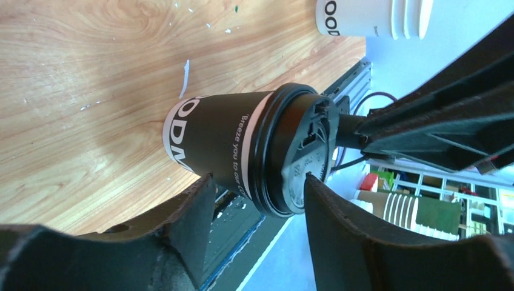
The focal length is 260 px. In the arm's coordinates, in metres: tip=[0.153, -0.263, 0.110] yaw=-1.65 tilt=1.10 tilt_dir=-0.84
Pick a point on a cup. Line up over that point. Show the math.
Cup: pixel (224, 145)
Spot straight below the gripper: (259, 178)
Error right in the image: about -0.004 m
Error up in the image: about 0.017 m
Image right, in the arm's axes = (cos(yaw), sin(yaw)) = (cos(-1.65), sin(-1.65)) = (-0.079, -0.997)
Image up, in the arm's axes = (-sin(yaw), cos(yaw)) = (0.997, -0.079)
Move = error right * image right + error up * image up = -0.004 * (-0.079, -0.997) + 0.017 * (0.997, -0.079) = (0.017, 0.003) m
Target = tip + move = (0.153, -0.263) + (0.017, 0.003) = (0.170, -0.260) m
Length of the move = sqrt(0.017^2 + 0.003^2) = 0.017 m
Already lined up (within 0.02 m)? 0.017 < 0.02, so yes
